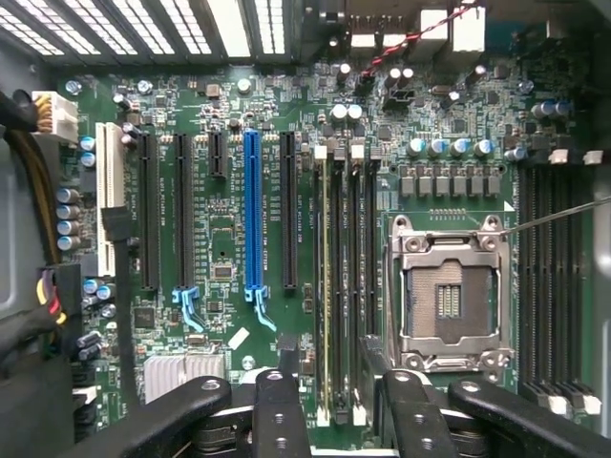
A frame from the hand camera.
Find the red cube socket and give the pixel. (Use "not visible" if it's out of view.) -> not visible
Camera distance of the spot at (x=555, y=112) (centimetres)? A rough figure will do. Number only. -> 22
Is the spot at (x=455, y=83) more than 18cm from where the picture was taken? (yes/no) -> Yes
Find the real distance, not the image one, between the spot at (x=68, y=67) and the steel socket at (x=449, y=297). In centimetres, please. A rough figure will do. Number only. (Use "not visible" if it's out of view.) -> 26
